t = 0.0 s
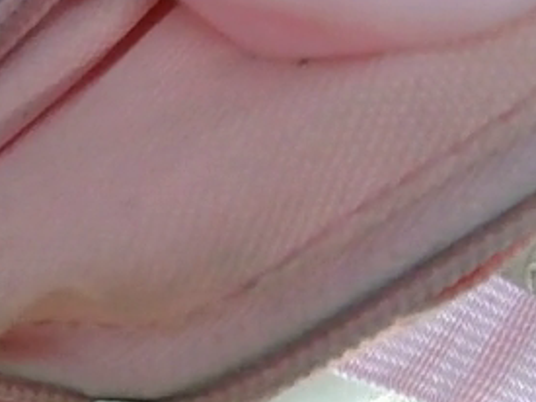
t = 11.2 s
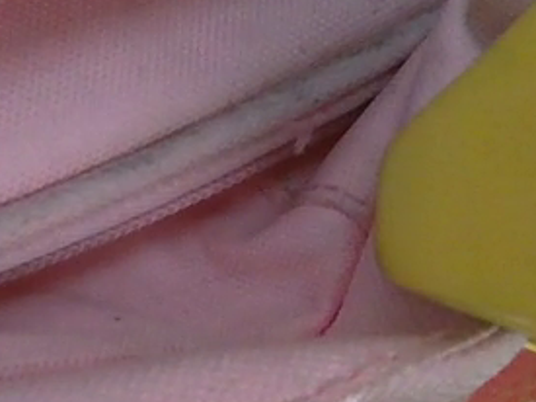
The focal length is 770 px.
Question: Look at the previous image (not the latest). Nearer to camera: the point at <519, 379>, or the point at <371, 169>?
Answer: the point at <371, 169>

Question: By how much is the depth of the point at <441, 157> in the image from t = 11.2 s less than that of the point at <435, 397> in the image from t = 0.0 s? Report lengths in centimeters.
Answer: 8.8cm

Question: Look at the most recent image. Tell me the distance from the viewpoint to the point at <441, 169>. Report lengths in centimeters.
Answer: 7.2cm

